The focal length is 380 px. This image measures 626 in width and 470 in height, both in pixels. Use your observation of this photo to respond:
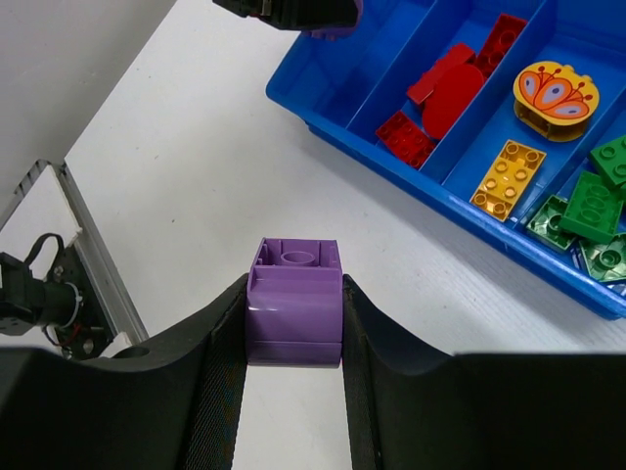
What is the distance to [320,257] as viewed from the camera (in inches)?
6.53

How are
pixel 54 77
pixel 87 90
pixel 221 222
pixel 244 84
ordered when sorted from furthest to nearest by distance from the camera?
pixel 87 90, pixel 54 77, pixel 244 84, pixel 221 222

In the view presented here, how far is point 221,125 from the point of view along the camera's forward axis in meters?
0.510

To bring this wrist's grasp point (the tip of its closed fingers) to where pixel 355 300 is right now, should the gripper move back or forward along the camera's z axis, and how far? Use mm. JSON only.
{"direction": "back", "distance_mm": 35}

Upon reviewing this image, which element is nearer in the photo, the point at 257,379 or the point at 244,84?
the point at 257,379

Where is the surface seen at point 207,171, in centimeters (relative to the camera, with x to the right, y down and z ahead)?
(-13.9, -9.1, 50.4)

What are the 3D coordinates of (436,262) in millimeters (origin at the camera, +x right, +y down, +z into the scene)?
(110, 20, 342)

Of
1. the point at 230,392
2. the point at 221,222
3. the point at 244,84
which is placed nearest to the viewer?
the point at 230,392

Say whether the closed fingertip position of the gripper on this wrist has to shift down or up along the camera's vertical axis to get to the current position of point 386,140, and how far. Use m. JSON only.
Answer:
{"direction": "up", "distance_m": 0.112}

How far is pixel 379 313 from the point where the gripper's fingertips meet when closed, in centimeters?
5.2

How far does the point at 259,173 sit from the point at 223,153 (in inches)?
2.83

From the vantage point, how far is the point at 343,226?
0.393m

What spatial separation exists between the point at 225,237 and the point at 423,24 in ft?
0.999

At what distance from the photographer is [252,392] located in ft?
1.321

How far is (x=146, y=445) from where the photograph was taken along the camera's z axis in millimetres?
59

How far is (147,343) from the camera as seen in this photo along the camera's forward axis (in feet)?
0.278

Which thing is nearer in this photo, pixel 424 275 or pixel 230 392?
pixel 230 392

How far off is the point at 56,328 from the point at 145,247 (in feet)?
0.602

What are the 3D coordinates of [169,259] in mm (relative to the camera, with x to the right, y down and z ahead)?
(-189, 25, 504)

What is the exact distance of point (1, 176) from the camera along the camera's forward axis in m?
0.703

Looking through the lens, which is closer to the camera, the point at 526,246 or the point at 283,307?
the point at 283,307

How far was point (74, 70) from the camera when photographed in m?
0.655

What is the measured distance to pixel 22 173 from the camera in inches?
28.40

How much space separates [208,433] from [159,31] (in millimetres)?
711

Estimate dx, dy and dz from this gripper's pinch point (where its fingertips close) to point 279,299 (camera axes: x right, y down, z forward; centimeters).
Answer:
(-0.5, 0.2, -2.7)

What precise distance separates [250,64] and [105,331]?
1.366 ft

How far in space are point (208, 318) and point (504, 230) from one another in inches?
8.23
